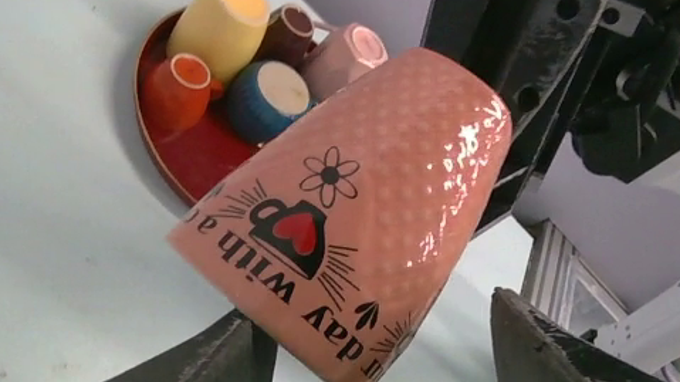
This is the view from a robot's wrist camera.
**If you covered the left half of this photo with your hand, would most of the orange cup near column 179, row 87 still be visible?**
No.

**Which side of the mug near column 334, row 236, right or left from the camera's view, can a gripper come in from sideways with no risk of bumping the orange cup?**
Right.

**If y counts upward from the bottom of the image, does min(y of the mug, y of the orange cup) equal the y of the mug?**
Yes.

